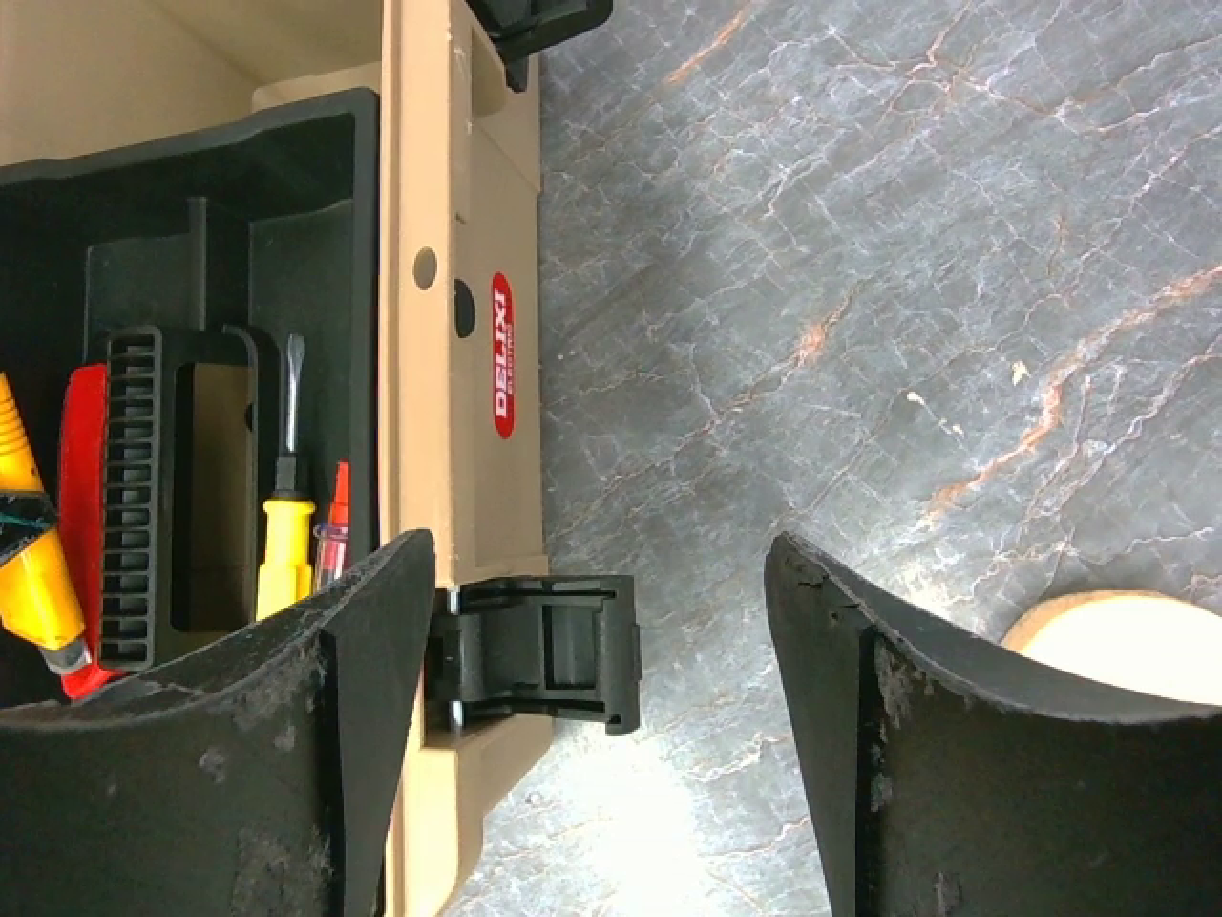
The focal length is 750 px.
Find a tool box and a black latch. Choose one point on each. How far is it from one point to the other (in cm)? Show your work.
Tool box: pixel (235, 176), depth ~ 29.0 cm
Black latch: pixel (548, 648), depth ~ 26.5 cm
Offset in the image plane ~ 21.7 cm
Depth offset = 29.0 - 26.5 = 2.5 cm
Total distance = sqrt(offset in the image plane**2 + depth offset**2) = sqrt(21.7**2 + 2.5**2) = 21.8 cm
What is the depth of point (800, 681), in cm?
12.4
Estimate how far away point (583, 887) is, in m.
0.389
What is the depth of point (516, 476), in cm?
36.7
